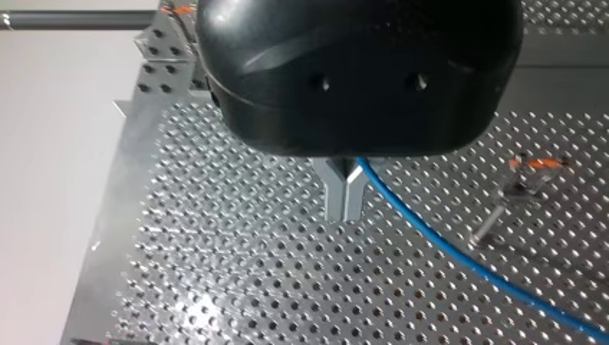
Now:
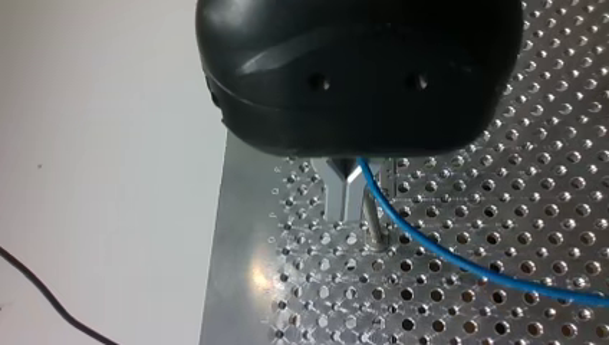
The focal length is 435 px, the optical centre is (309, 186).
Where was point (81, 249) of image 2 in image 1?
out of view
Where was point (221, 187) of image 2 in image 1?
[71, 303]
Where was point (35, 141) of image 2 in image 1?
out of view
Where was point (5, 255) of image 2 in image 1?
out of view
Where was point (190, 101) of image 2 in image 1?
[61, 221]
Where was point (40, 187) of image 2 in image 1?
out of view
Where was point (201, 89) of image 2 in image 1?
[73, 211]
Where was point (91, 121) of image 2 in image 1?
out of view
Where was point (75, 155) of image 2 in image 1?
out of view
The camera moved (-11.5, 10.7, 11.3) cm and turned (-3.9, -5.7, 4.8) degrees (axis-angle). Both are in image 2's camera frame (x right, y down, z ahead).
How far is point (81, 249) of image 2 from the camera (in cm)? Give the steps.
In image 1: out of view, so can't triangulate
Depth by eye ~ 38.0 cm
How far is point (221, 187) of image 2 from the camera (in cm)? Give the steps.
In image 1: (71, 303)
Lens distortion: small
Without the rotation = (71, 303) rotated by (3.9, 5.7, -4.8) degrees = (136, 284)
Disparity in y = 284 - 187 = 97 px
Pixels from centre = 284 - 186 = 98 px
Depth = (focal length * move down - pixels from centre * move ahead) / disparity = (435 * 10.7 - 98 * 11.3) / 97 = (4654.5 - 1107.4) / 97 = 3547.1 / 97 = 36.6 cm
